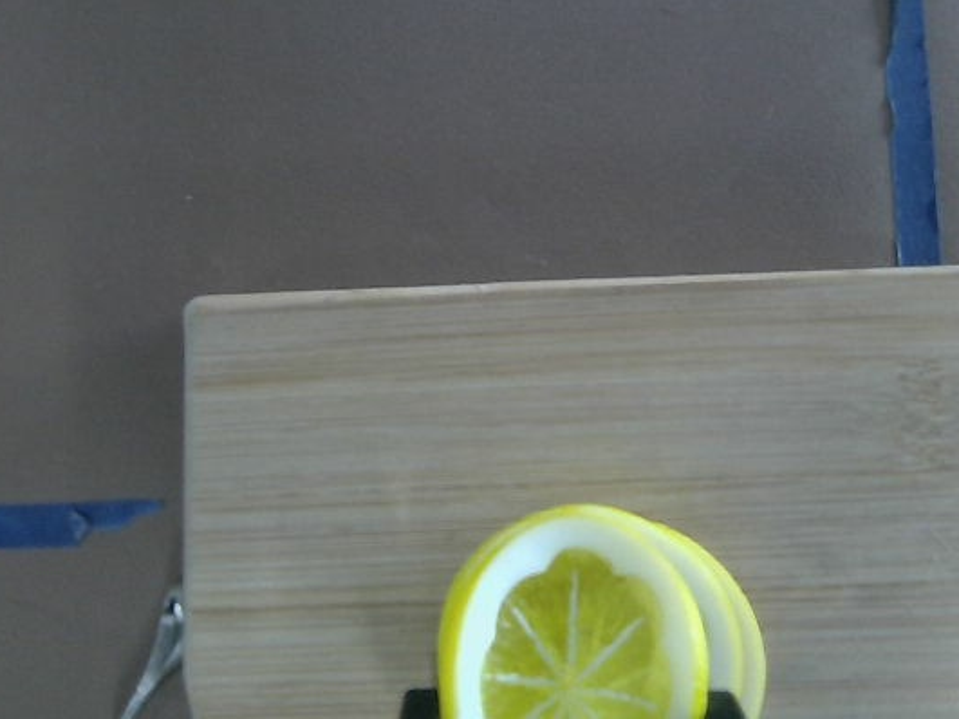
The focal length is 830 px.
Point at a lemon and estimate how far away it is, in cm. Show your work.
Location: (571, 620)
Edges: (445, 612), (698, 612)
Size in the image = 698 - 445 = 253 px
Real size ≈ 4.2 cm
Depth = focal length * real size / size in the image = 830 * 4.2 / 253 = 13.8 cm
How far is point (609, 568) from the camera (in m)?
0.138
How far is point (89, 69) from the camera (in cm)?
20.3
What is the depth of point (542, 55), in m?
0.201
